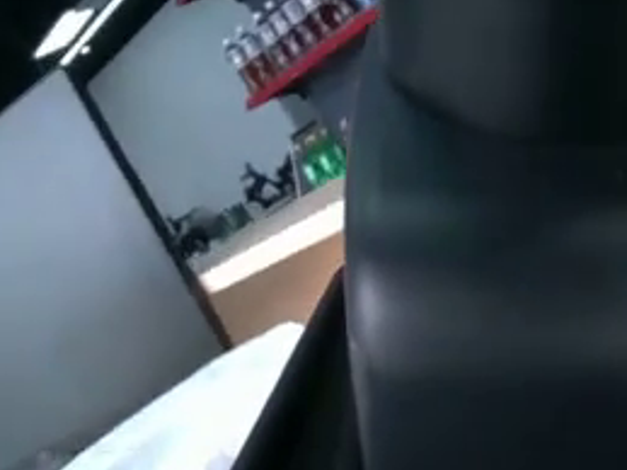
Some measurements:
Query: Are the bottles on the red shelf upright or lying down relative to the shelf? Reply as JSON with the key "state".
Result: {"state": "upright"}
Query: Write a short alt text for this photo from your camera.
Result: Tilted, blurry view of a counter and bottle shelf, partly blocked by a large dark object
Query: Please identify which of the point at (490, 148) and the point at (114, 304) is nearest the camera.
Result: It looks like the point at (490, 148) is nearer.
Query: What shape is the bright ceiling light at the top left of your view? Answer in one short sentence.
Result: It is long and narrow, like a straight strip.
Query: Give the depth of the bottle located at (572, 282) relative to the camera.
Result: The camera is 5.4 cm from the bottle located at (572, 282).
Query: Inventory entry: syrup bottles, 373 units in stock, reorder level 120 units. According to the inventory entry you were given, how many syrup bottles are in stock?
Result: 373 units
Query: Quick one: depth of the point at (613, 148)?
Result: The depth is 5.8 cm.
